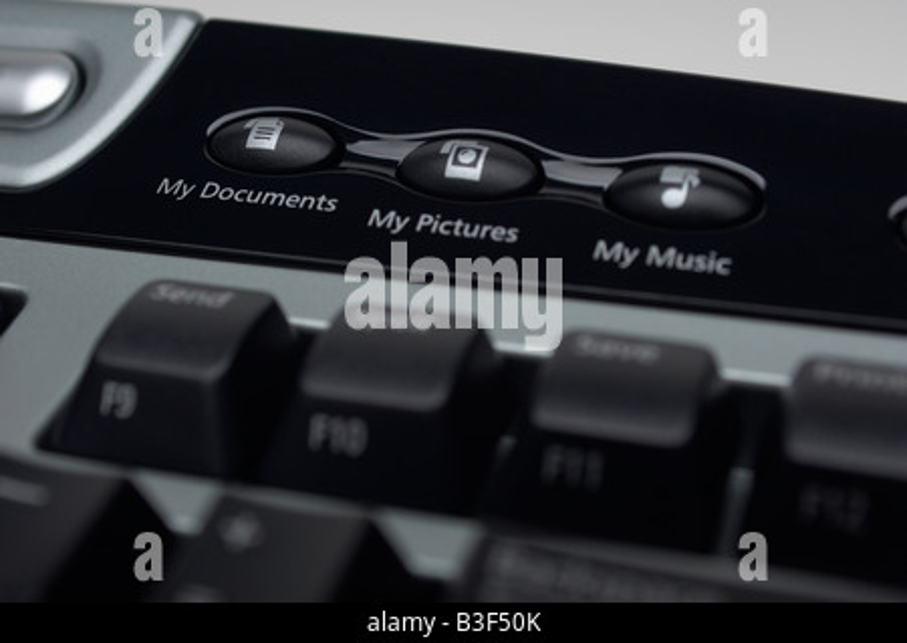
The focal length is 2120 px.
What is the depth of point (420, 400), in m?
0.163
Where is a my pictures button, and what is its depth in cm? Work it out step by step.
Pixel: (468, 170)
Endpoints: (400, 166), (539, 174)
Size in pixels = √((539 - 400)² + (174 - 166)²) = 139 px
Actual size ≈ 1.3 cm
Depth = focal length · actual size / size in pixels = 2120 · 1.3 / 139 = 19.8 cm
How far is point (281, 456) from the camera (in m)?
0.166
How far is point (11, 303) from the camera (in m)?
0.187
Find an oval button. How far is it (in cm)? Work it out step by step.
Pixel: (682, 196)
Endpoints: (605, 192), (758, 200)
Size in pixels = √((758 - 605)² + (200 - 192)²) = 153 px
Actual size ≈ 1.4 cm
Depth = focal length · actual size / size in pixels = 2120 · 1.4 / 153 = 19.4 cm
